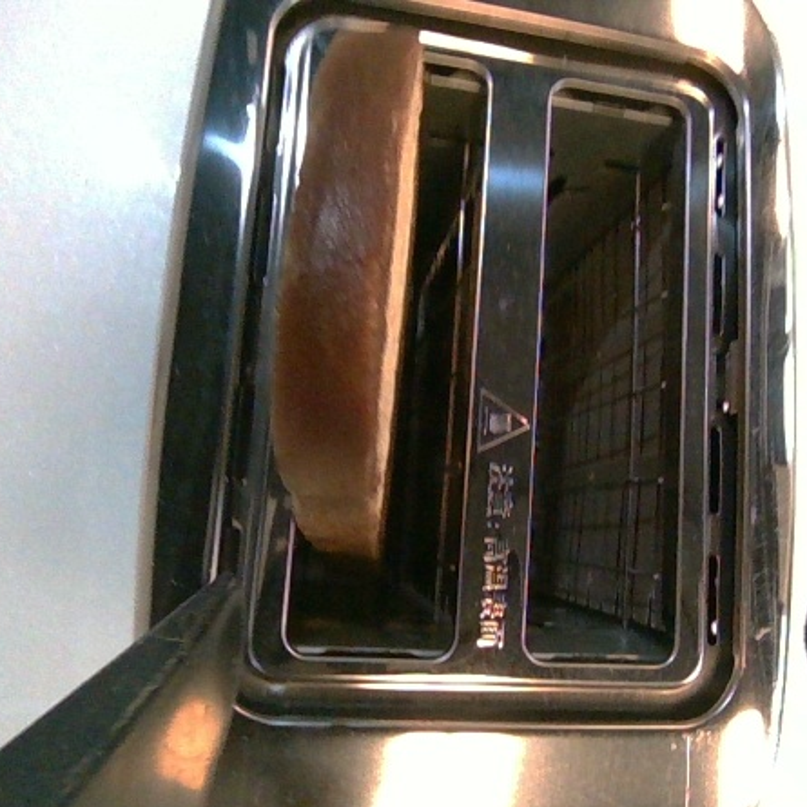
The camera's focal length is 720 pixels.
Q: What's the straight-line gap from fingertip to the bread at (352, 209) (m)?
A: 0.076 meters
